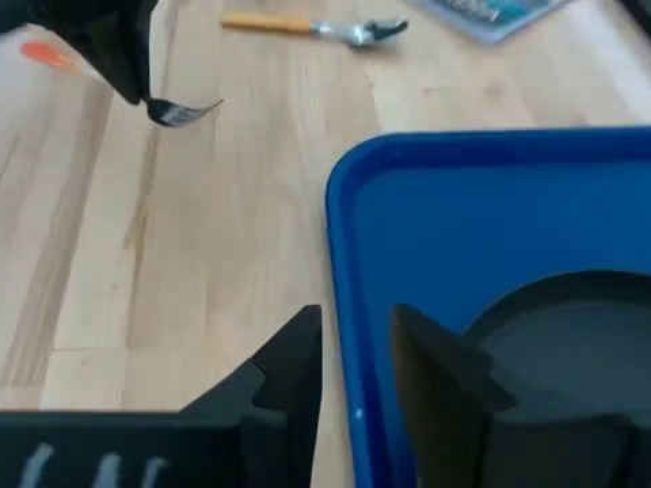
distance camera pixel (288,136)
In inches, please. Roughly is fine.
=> 14 inches
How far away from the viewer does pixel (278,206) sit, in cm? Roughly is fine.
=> 33 centimetres
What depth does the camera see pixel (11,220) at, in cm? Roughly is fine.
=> 31 centimetres
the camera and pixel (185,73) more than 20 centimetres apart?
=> yes
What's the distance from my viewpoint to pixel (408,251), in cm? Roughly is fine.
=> 31 centimetres
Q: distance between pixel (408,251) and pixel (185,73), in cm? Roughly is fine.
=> 27 centimetres
